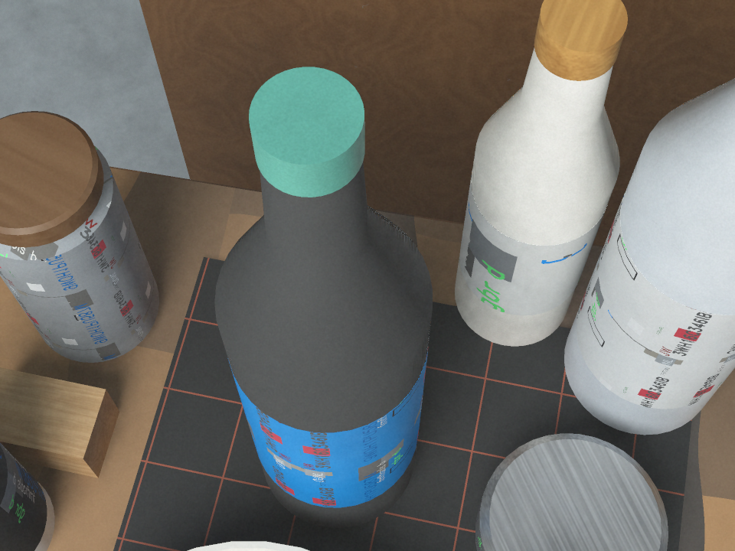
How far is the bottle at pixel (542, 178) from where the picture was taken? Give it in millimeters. 458 mm or so.
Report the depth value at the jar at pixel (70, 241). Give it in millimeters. Maybe 484 mm.
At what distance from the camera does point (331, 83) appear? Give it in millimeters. 306 mm from the camera.
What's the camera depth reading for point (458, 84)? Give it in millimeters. The depth is 1066 mm.
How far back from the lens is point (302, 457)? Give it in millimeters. Close to 455 mm.
